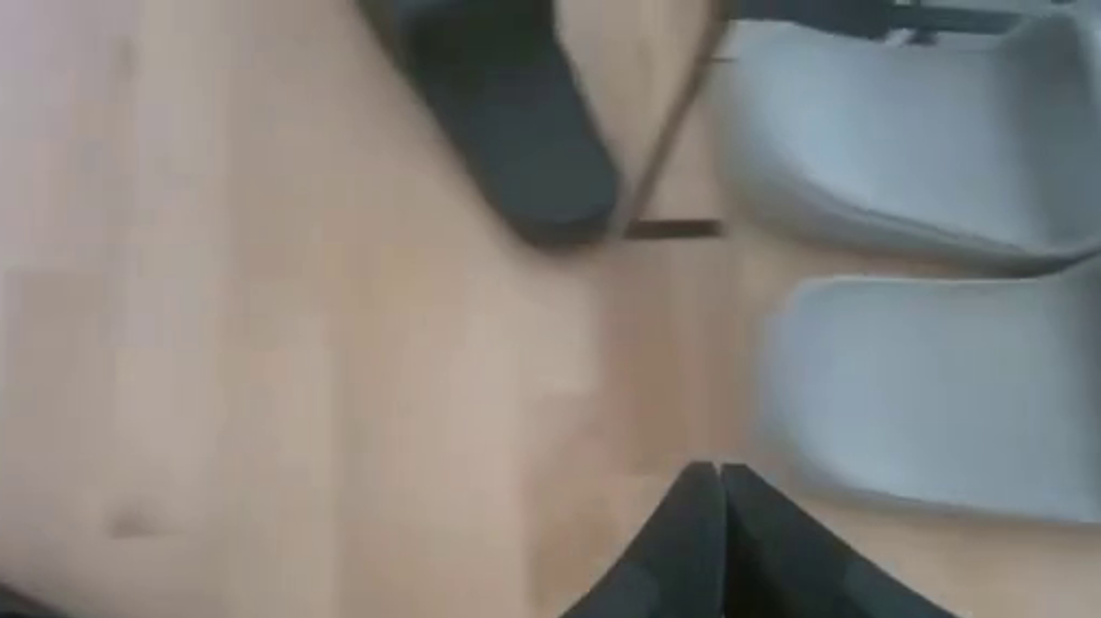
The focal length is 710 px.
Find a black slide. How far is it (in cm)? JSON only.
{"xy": [477, 53], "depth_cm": 38.5}
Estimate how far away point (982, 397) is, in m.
0.246
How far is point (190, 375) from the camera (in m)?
0.341
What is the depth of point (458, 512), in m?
0.357
